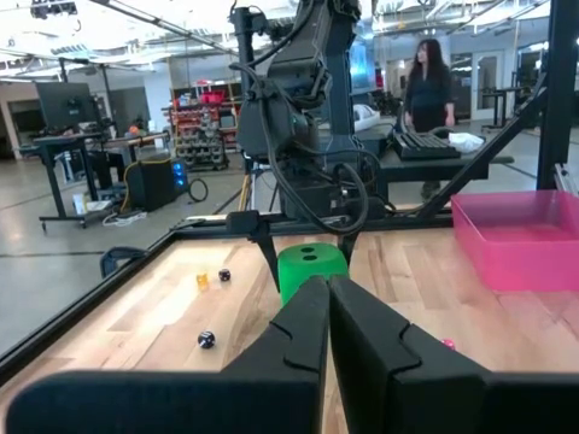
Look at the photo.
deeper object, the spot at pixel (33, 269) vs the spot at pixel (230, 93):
The spot at pixel (230, 93).
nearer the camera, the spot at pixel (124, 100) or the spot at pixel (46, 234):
The spot at pixel (46, 234).
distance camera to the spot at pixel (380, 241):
70 cm.
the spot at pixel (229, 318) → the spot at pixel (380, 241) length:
33 cm.
